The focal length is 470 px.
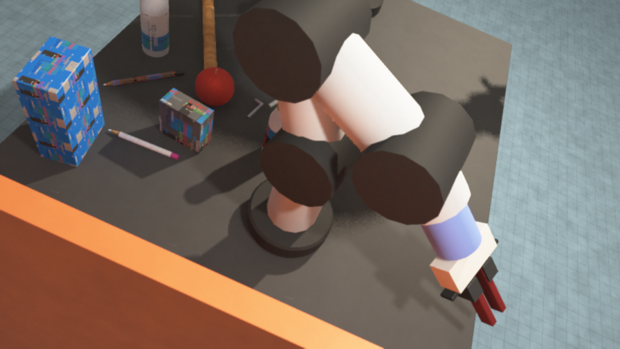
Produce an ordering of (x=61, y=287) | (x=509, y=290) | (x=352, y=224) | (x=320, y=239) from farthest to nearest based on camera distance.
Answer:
(x=509, y=290), (x=352, y=224), (x=320, y=239), (x=61, y=287)

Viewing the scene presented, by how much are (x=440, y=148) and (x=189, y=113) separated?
0.43 m

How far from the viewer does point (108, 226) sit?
0.30 metres

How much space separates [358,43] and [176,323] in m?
0.33

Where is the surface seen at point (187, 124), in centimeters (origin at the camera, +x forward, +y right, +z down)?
(77.3, -20.3, -8.2)

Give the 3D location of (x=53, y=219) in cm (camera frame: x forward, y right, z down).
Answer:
(29.0, -15.9, 2.8)

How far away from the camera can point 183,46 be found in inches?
37.74

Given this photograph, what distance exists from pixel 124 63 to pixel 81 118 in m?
0.22

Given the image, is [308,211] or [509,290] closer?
[308,211]

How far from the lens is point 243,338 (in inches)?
12.19

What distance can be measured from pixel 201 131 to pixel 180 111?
0.05m

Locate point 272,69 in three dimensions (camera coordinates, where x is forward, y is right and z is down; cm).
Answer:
(49.0, -3.9, -11.0)

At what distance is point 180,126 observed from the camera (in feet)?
2.57

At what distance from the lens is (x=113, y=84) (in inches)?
33.56

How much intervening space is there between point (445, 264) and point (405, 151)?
0.632 ft

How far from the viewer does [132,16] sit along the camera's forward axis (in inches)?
79.45

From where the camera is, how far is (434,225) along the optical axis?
560 mm

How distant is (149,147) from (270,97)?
262 millimetres

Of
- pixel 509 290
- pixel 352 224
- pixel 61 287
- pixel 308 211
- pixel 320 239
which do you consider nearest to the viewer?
pixel 61 287

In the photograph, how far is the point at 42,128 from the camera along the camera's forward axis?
0.68m

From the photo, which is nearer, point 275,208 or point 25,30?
point 275,208

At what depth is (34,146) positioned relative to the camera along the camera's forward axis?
2.471 ft
